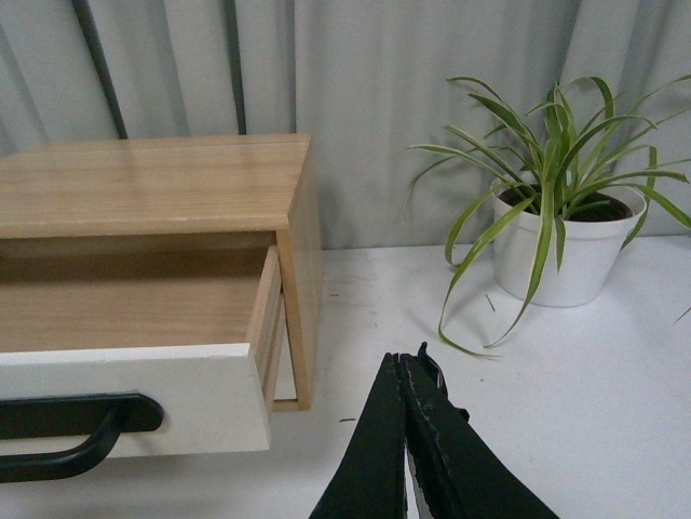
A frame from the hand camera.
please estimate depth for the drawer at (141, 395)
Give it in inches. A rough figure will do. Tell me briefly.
The drawer at (141, 395) lies at roughly 9 in from the camera.
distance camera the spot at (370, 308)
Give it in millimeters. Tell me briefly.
The spot at (370, 308) is at a depth of 567 mm.
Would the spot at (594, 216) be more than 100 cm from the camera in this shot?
No
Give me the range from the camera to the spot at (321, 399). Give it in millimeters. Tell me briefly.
From the viewpoint of this photo, the spot at (321, 399) is 435 mm away.
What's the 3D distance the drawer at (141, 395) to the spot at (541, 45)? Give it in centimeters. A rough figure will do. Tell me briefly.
The real-world distance between the drawer at (141, 395) and the spot at (541, 45) is approximately 59 cm.
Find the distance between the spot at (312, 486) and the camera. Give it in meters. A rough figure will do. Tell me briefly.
The z-distance from the camera to the spot at (312, 486) is 0.35 m.
